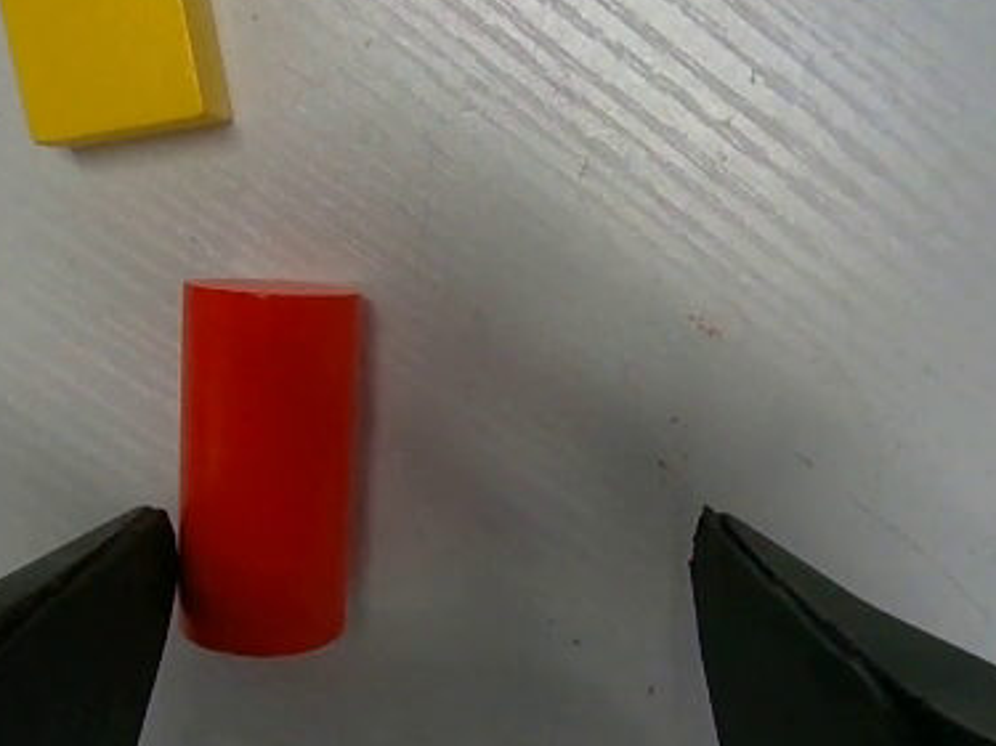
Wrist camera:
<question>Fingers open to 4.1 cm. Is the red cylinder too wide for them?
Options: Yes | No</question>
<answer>No</answer>
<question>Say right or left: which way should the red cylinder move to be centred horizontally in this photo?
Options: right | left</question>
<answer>right</answer>
